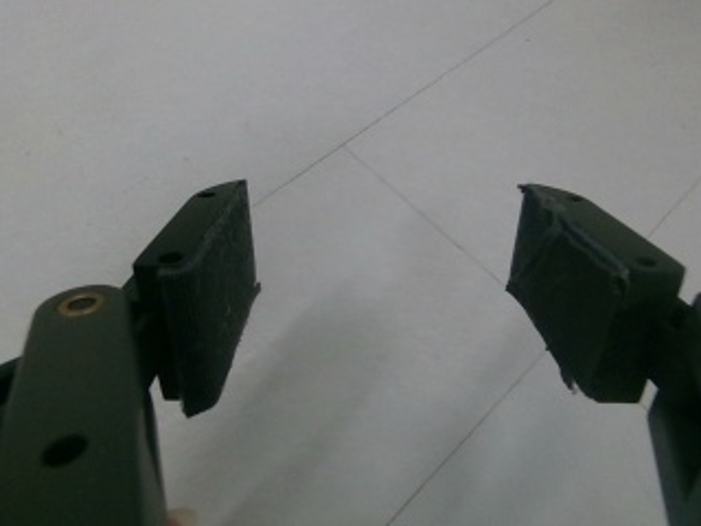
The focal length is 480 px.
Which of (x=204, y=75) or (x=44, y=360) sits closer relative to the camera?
(x=44, y=360)

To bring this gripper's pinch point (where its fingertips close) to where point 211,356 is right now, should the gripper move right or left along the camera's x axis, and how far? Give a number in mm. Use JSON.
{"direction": "left", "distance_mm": 30}

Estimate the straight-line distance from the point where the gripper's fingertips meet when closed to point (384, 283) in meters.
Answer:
0.035

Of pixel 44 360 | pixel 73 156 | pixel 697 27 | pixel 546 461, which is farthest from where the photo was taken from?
pixel 697 27

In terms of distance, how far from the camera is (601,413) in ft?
0.407

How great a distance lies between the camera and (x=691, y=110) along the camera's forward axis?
0.575 ft

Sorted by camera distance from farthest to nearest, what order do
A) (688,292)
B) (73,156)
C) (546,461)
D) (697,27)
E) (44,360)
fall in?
1. (697,27)
2. (73,156)
3. (688,292)
4. (546,461)
5. (44,360)

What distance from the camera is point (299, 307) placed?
13.7cm

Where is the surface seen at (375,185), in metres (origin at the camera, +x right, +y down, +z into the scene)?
(0.008, -0.026, 0.157)

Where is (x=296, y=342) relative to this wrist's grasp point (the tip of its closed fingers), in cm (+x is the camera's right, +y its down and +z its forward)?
(-2.0, 2.7, 2.4)

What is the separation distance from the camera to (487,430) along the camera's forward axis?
12.2 cm

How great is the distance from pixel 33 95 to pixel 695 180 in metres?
0.236

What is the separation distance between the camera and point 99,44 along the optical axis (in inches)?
7.37

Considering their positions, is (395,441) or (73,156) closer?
(395,441)

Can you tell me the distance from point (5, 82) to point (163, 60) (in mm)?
58

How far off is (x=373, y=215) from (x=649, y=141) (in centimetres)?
10.4

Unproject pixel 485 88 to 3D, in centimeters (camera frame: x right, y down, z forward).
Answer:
(5.1, -6.6, 17.9)

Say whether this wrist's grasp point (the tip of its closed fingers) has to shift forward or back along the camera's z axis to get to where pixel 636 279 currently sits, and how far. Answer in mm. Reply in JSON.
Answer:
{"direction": "back", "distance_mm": 35}

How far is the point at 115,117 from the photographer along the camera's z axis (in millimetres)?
170

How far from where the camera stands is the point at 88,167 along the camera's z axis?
159mm

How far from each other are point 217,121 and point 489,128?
0.097 m

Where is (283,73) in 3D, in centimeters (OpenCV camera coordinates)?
(-2.5, -7.2, 18.1)

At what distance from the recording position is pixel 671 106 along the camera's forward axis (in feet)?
0.578

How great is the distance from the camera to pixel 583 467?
0.386 ft

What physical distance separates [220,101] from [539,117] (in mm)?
117

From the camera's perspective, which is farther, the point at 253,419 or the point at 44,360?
the point at 253,419

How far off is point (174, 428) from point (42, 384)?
0.065 metres
